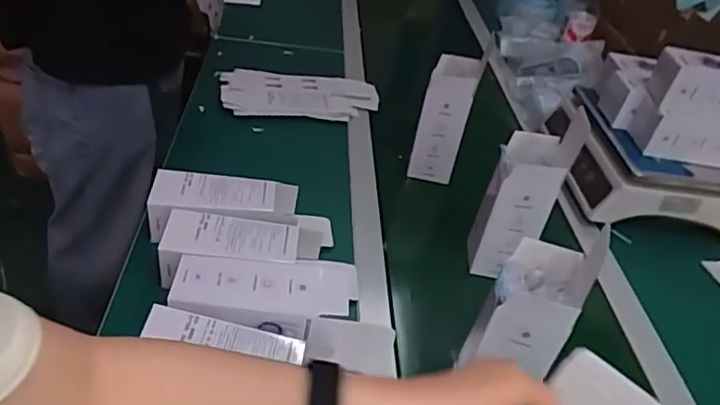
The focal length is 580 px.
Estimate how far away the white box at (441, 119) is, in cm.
93.9
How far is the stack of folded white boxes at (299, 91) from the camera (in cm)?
113.2
